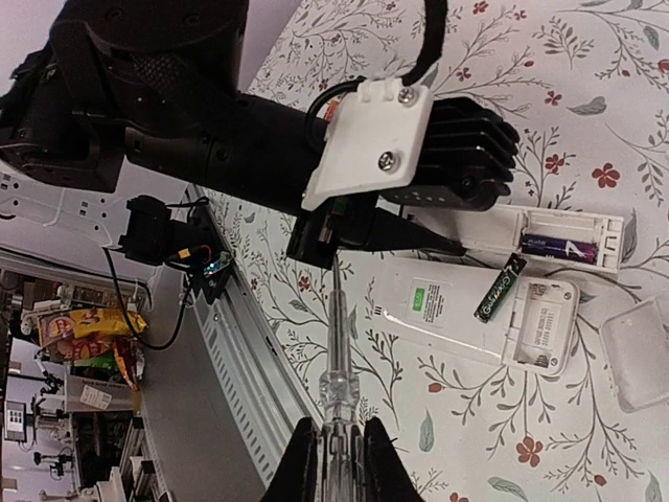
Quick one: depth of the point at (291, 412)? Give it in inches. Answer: 12.5
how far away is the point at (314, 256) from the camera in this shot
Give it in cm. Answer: 17.4
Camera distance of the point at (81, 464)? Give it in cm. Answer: 204.8
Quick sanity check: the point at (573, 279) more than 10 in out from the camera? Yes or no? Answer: no
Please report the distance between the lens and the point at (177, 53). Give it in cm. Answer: 8.8
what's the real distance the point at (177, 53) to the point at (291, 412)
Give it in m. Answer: 0.314
